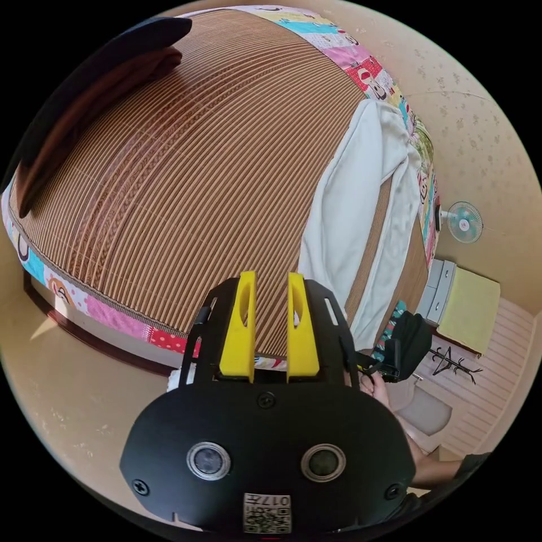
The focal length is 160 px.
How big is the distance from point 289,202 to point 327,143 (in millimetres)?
193

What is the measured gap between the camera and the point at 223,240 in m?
0.252

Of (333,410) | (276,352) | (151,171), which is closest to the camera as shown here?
(333,410)

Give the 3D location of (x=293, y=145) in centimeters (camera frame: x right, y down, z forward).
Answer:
(4.2, -26.2, 25.3)

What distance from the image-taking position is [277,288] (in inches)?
12.38

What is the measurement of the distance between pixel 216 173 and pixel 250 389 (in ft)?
0.920

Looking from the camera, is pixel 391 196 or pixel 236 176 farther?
pixel 391 196

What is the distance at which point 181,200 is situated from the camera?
20.6cm

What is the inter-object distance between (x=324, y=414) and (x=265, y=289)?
266 millimetres

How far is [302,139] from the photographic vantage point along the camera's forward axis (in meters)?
0.254

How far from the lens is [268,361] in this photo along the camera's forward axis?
36.2cm

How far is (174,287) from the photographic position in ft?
0.767

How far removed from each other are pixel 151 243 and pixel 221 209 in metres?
0.125

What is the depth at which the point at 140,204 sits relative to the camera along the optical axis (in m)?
0.178

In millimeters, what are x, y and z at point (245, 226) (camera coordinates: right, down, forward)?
(-46, -86, 260)

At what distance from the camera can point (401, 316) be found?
2.290 feet

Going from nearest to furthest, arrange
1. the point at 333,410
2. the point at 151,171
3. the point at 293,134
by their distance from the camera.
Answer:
the point at 333,410
the point at 151,171
the point at 293,134

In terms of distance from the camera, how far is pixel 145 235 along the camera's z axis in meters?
0.196

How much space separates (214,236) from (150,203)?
0.120 m

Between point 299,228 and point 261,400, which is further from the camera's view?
point 299,228

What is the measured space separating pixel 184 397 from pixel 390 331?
1.002 meters

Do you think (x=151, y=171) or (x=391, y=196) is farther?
(x=391, y=196)

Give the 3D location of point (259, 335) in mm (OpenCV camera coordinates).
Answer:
(-28, 126, 326)
